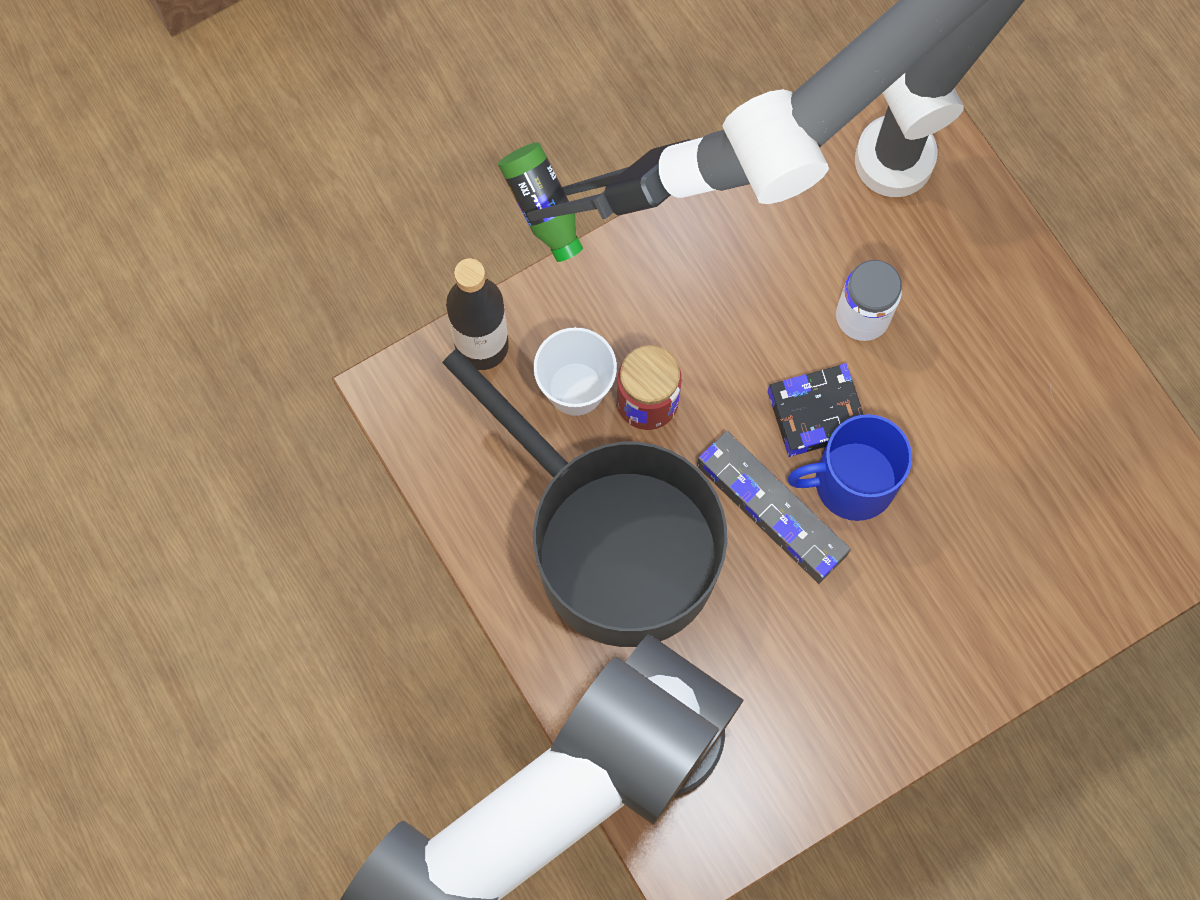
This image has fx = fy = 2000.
Question: Which one is deeper in the image, the box at pixel x=773, y=507 or the spot at pixel x=454, y=810?
Answer: the spot at pixel x=454, y=810

Question: What's the depth of the jar at pixel x=869, y=300 in this frame (m)?
Answer: 2.14 metres

Question: Which of the pot at pixel x=617, y=530 and the spot at pixel x=530, y=726 is at the greater distance from the camera?
Answer: the spot at pixel x=530, y=726

Question: Let me know whether the spot at pixel x=955, y=771 is farther from the camera than 2 metres. Reply YES or NO.
Answer: YES

Question: What's the depth of the spot at pixel x=863, y=712 in this frame (m)?
Answer: 2.13 metres

